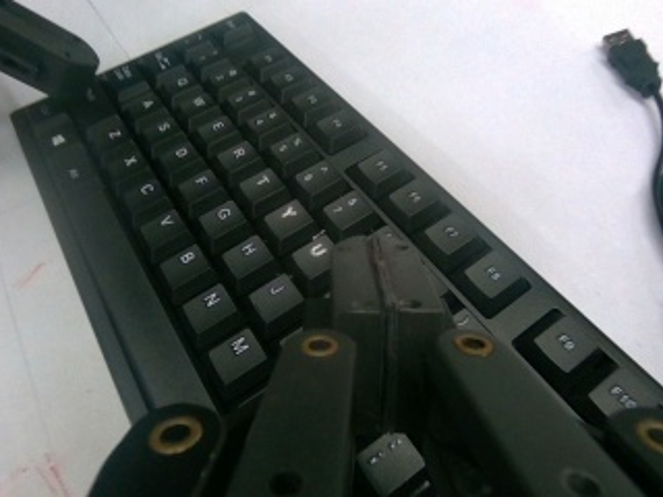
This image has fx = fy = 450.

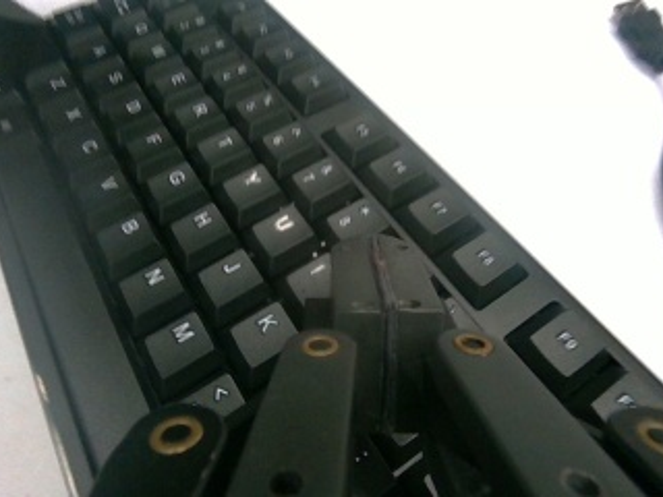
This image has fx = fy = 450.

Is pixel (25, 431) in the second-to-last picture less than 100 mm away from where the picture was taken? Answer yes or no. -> no
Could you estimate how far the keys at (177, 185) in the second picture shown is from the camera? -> 135 mm
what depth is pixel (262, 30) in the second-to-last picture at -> 225 mm
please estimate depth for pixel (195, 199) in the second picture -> 134 mm
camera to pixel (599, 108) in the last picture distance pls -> 184 mm
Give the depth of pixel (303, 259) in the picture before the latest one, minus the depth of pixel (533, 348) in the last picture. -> 39 mm
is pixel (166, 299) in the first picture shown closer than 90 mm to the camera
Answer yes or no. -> no
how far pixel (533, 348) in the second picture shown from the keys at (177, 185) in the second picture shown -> 108 mm
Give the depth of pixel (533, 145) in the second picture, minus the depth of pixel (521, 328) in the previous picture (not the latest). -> 38 mm
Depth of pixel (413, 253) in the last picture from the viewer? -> 96 mm
